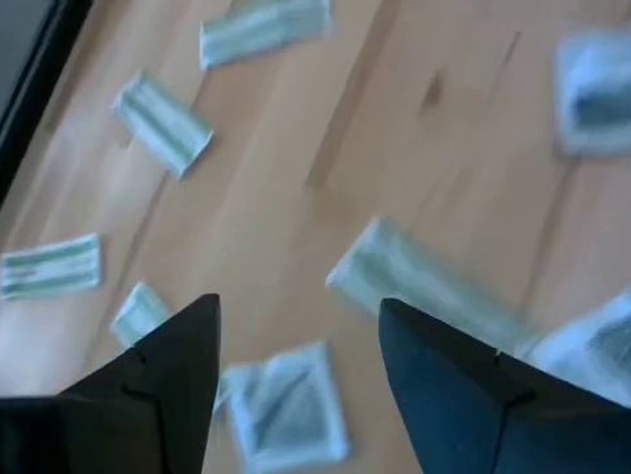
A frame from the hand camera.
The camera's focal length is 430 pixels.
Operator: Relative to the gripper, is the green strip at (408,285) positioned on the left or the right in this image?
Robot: right
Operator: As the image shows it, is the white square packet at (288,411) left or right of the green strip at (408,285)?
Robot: left
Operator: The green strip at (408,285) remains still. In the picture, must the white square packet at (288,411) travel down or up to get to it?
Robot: up
